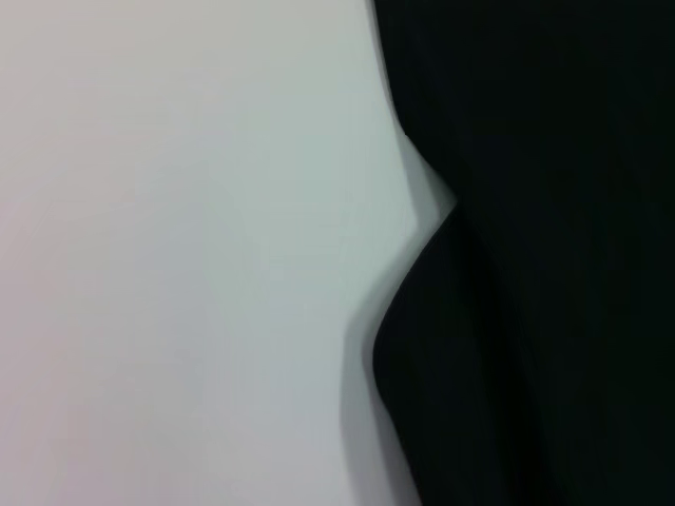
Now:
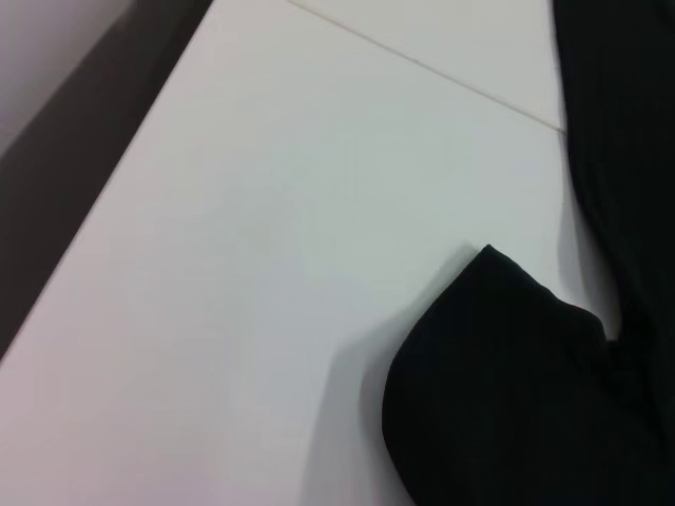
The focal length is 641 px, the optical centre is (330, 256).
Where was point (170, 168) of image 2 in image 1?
out of view
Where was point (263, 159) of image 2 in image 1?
out of view
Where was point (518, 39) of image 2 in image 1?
out of view
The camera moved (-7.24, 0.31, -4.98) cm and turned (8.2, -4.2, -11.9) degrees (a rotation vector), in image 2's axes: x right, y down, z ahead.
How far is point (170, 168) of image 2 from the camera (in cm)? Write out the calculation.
In image 1: out of view, so can't triangulate
Depth ≈ 26.2 cm
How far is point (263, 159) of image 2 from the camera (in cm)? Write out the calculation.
In image 1: out of view, so can't triangulate
Depth ≈ 28.6 cm
